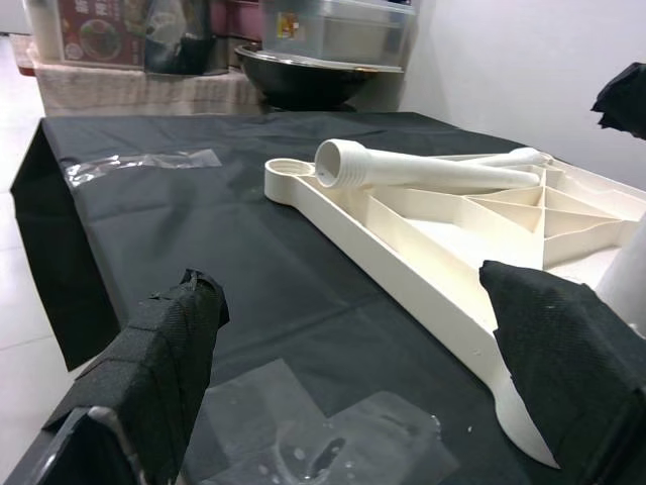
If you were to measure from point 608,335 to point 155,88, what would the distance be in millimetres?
1161

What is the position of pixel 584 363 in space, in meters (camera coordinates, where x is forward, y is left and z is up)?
(0.068, -0.042, -0.021)

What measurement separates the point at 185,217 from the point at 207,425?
0.219 meters

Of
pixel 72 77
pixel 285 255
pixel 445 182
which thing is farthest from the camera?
pixel 72 77

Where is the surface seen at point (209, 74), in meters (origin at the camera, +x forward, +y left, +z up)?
(1.129, 0.334, 0.452)

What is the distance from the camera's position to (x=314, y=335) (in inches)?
10.52

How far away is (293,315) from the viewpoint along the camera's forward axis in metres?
0.283

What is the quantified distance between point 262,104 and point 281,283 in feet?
2.648

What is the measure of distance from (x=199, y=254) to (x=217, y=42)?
1010mm

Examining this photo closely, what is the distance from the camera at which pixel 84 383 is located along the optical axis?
2.48 inches

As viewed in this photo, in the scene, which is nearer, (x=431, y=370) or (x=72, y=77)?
(x=431, y=370)

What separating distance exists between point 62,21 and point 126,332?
3.695 ft

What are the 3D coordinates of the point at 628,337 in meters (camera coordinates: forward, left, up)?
(0.066, -0.048, -0.016)

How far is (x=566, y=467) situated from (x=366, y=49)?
1005 millimetres

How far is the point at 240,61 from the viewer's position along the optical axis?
3.177 feet

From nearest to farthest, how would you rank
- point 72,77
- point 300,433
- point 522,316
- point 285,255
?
point 522,316 < point 300,433 < point 285,255 < point 72,77

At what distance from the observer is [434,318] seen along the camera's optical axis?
11.38 inches

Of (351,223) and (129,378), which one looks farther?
(351,223)

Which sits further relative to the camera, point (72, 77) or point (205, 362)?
point (72, 77)

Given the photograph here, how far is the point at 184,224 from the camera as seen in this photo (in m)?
0.366

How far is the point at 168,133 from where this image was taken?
0.584m

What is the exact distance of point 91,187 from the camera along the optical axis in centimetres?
40.4

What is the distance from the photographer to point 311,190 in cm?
40.4
